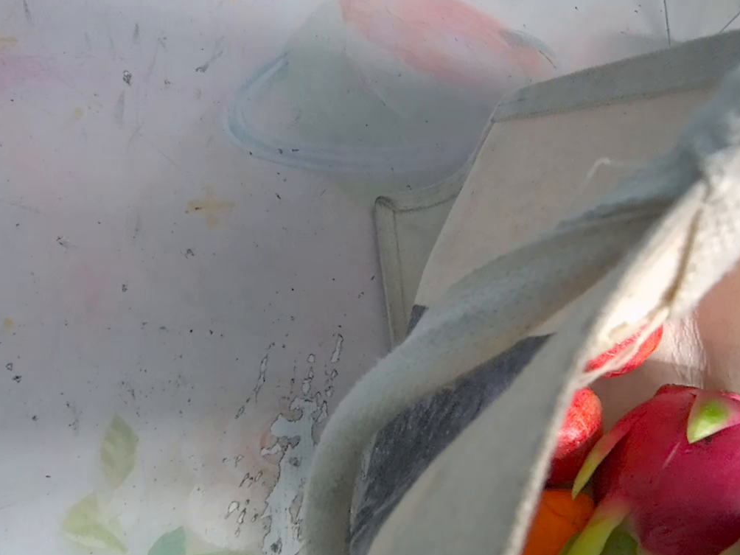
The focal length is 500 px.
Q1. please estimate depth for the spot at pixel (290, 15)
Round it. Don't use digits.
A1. fifteen inches

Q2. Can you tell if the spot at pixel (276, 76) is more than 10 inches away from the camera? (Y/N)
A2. Y

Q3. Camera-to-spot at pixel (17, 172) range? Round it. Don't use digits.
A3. eleven inches

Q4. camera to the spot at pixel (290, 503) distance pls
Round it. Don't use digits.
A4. ten inches

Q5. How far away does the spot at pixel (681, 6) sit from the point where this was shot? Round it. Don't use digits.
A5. twenty inches

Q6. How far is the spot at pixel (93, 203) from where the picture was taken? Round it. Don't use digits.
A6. twelve inches

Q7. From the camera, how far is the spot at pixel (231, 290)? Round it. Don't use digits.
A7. twelve inches

